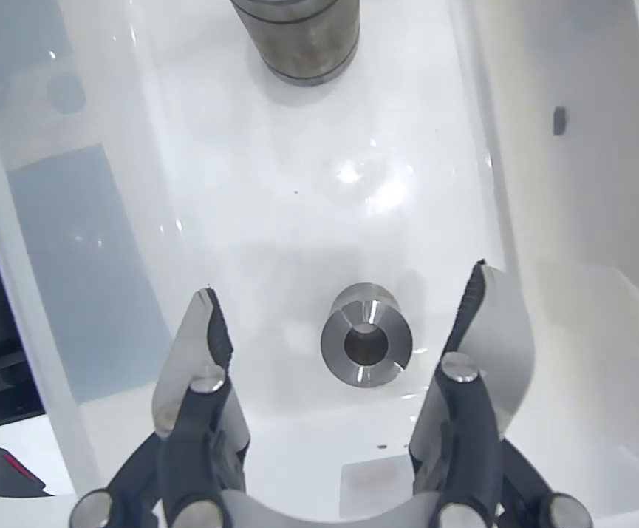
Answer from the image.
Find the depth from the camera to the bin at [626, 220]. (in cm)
10 centimetres.
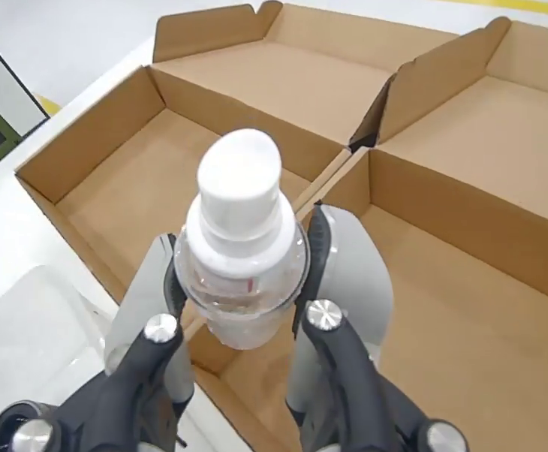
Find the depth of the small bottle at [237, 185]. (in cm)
7 centimetres.
